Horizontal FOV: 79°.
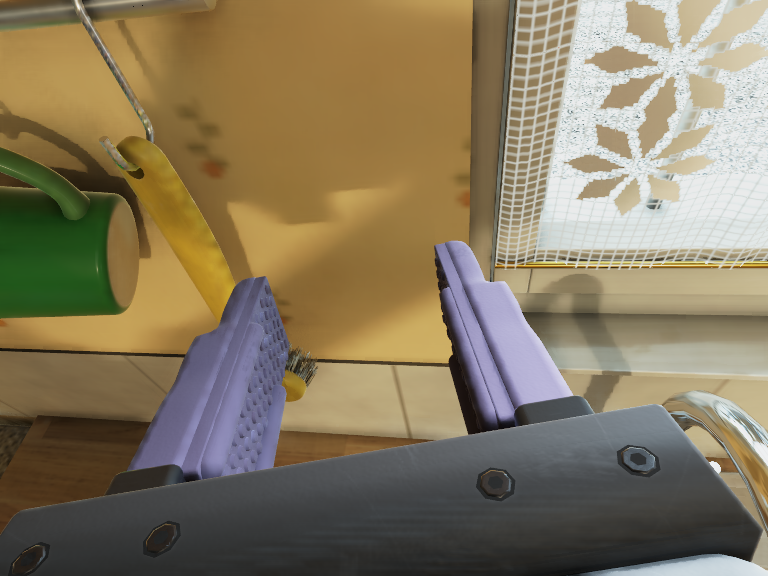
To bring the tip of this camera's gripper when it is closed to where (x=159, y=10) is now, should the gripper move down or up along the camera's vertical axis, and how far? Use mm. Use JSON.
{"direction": "up", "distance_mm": 111}

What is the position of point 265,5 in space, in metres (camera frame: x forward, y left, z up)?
(0.213, 0.054, 0.129)

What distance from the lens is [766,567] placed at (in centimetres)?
48.3

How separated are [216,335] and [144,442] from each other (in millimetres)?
34

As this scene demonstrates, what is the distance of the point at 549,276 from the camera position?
16.07 inches

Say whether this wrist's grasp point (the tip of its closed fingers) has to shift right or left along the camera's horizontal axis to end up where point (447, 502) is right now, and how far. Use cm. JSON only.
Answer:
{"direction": "right", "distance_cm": 1.6}

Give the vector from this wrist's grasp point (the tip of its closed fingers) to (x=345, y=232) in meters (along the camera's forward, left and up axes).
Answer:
(0.173, 0.018, 0.042)

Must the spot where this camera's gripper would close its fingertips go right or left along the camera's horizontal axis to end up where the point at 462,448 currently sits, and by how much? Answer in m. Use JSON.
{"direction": "right", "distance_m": 0.019}

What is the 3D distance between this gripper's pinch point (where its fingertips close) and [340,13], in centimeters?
14.2

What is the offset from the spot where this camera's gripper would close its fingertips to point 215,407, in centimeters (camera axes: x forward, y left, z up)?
(-5.7, 2.6, -2.2)

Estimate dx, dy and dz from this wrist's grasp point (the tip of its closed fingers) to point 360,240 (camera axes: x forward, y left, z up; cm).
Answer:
(17.8, 0.8, 3.7)

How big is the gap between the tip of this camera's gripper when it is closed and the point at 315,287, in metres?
0.233

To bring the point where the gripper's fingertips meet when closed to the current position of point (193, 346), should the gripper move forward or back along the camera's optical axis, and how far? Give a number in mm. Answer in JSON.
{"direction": "back", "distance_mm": 36}

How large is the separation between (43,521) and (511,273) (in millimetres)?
383

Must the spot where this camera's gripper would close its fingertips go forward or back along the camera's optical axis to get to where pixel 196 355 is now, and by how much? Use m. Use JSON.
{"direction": "back", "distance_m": 0.040}

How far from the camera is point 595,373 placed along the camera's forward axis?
16.41 inches

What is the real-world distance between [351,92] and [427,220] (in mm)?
98

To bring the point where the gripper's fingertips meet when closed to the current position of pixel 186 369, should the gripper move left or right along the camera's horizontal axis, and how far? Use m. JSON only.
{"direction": "left", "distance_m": 0.038}

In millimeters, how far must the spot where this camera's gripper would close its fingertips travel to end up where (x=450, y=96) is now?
138

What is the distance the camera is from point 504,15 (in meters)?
0.251
